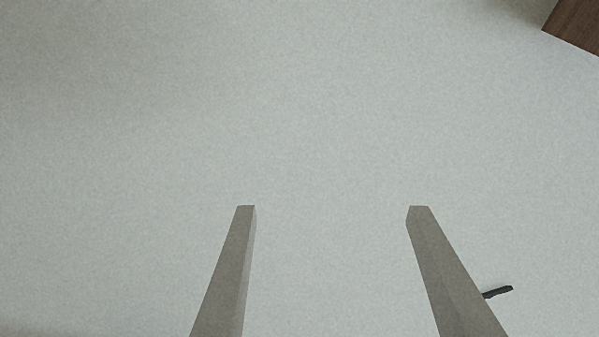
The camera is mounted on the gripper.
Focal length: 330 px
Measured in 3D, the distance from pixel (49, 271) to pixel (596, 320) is 18.8 in.
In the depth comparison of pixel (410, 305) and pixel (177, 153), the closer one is pixel (177, 153).
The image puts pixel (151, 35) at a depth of 6.1 in.
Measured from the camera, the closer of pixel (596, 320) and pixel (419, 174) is pixel (419, 174).
